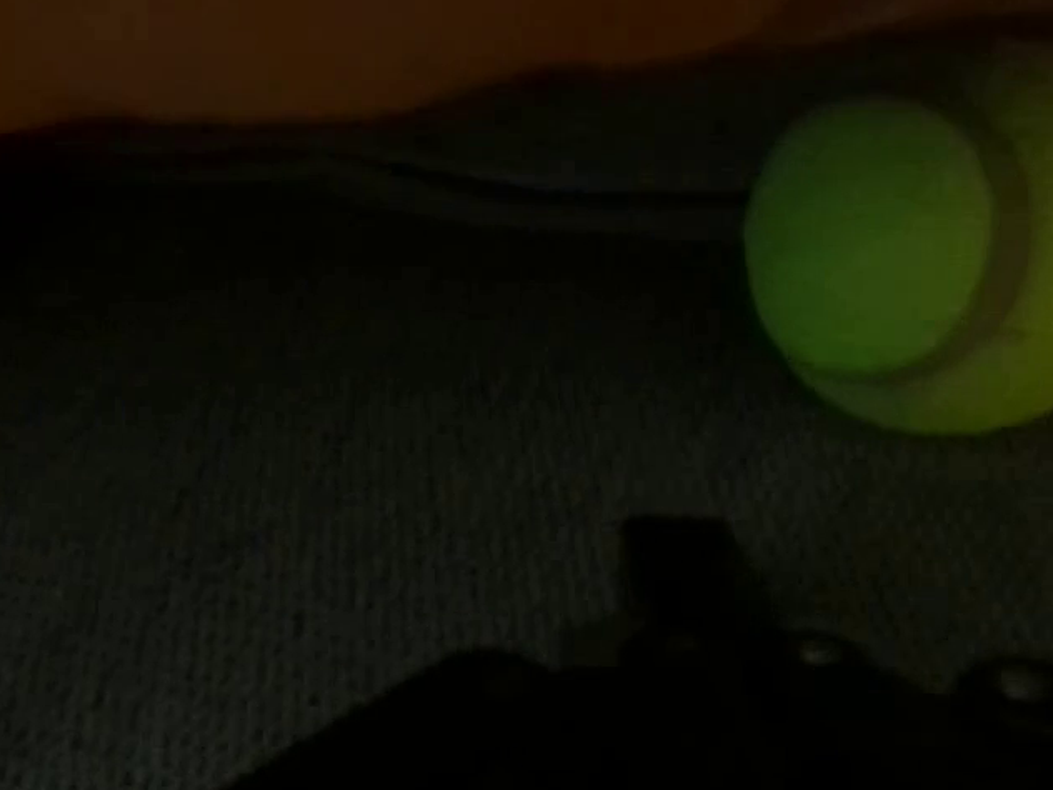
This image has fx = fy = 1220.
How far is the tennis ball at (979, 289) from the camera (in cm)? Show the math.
Physical size ≈ 5.4 cm
Endpoints: (910, 86), (1024, 420)
Apparent size = √((1024 - 910)² + (420 - 86)²) = 353 px
Distance from the camera = focal length × physical size / apparent size = 1220 × 5.4 / 353 = 18.7 cm
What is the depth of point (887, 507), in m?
0.193
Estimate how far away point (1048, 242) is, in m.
0.172
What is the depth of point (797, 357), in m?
0.201
